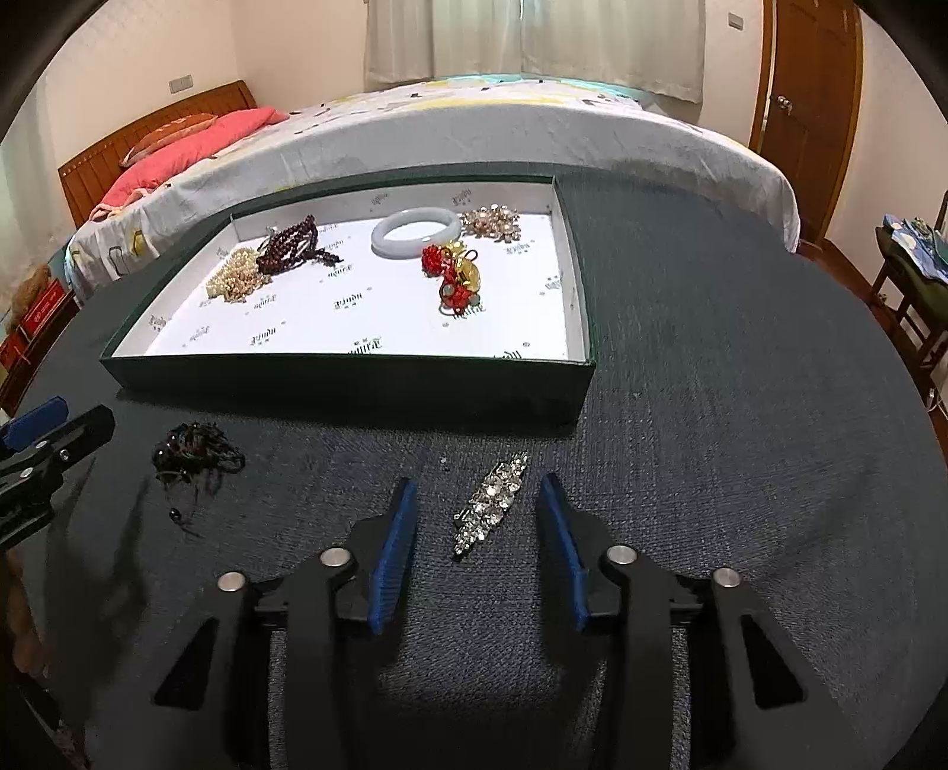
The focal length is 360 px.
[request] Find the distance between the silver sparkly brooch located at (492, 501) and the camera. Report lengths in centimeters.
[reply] About 12.4 centimeters from the camera.
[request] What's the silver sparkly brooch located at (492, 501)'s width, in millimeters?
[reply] Somewhere near 13 millimeters.
